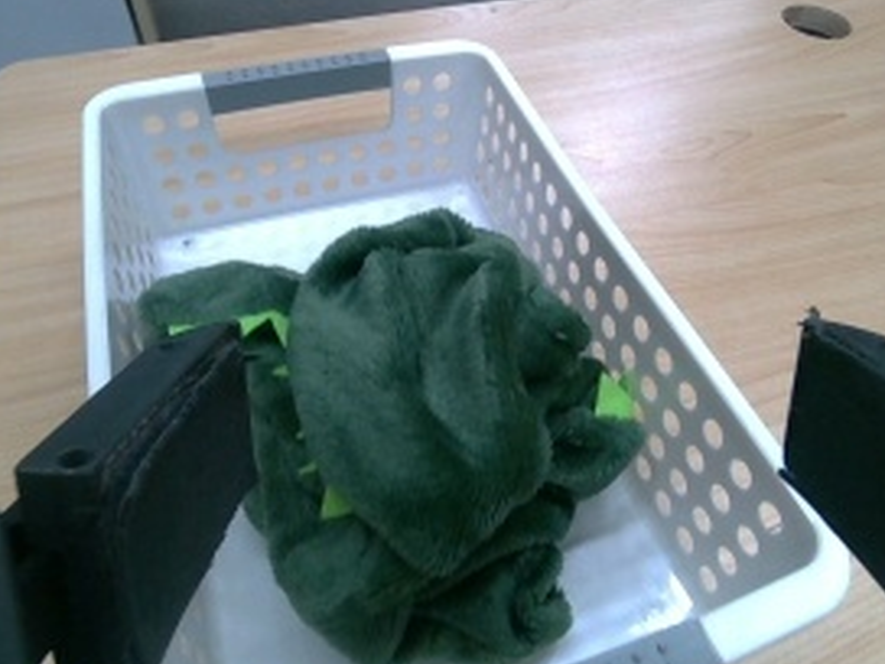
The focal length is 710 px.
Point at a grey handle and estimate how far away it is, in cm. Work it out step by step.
Pixel: (310, 79)
Endpoints: (208, 94), (389, 69)
Size in pixels = √((389 - 208)² + (94 - 69)²) = 183 px
Actual size ≈ 7.7 cm
Distance = focal length × actual size / size in pixels = 710 × 7.7 / 183 = 29.9 cm
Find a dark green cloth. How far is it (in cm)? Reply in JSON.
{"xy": [434, 441], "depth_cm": 16.5}
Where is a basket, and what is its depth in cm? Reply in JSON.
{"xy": [707, 564], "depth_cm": 22.5}
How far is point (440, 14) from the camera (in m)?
0.49
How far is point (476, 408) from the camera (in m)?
0.17
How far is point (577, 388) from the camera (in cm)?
23.4
